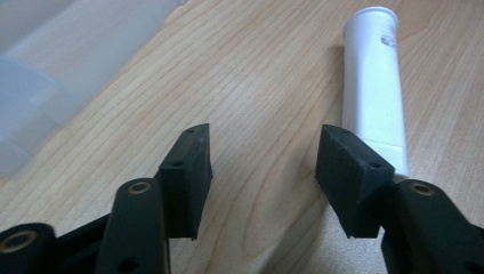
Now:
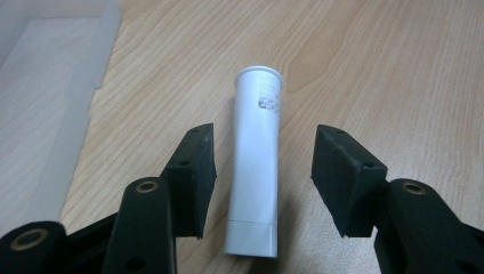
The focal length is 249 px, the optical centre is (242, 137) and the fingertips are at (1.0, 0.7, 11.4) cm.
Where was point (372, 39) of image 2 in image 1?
out of view
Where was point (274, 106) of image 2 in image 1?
[394, 46]
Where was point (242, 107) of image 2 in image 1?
[362, 44]
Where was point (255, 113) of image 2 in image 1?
[378, 49]
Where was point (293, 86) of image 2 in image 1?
[398, 35]
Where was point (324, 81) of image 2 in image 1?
[427, 36]
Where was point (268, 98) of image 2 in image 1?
[390, 37]
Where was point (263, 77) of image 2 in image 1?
[381, 17]
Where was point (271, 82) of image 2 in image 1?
[389, 22]
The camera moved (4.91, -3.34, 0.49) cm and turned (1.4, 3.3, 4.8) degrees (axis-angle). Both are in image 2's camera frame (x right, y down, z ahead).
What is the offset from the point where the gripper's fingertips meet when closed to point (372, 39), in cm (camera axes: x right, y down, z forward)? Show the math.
In image 1: out of view, so can't triangulate
Estimated depth ≈ 17.8 cm
Right of the camera = (x − centre x) × depth / focal length = (372 − 242) × 17.8 / 249 = 9.3 cm
Down from the camera = (y − centre y) × depth / focal length = (39 − 137) × 17.8 / 249 = -7.0 cm
Offset = (right, down, depth) − fingertips = (9.3, -7.0, 17.8) − (1.0, 0.7, 11.4) = (8.3, -7.7, 6.4) cm
Between the fingers? no
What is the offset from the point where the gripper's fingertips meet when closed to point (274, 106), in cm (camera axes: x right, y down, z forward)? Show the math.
In image 1: (394, 46)
Lens distortion: small
With the camera's turn undone = (394, 46) rotated by (-1.4, -3.3, -4.8) degrees = (366, 44)
Disparity in x = 366 − 274 = 92 px
Pixels from centre = 366 − 242 = 124 px
Depth = (focal length × move right − pixels from centre × move ahead) / disparity = (249 × 4.91 − 124 × 0.49) / 92 = (1222.59 − 60.76) / 92 = 1161.83 / 92 = 12.6 cm
Right of the camera = (x − centre x) × depth / focal length = (274 − 242) × 12.6 / 249 = 1.6 cm
Down from the camera = (y − centre y) × depth / focal length = (106 − 137) × 12.6 / 249 = -1.6 cm
Offset = (right, down, depth) − fingertips = (1.6, -1.6, 12.6) − (1.0, 0.7, 11.4) = (0.6, -2.3, 1.2) cm
Between the fingers? no
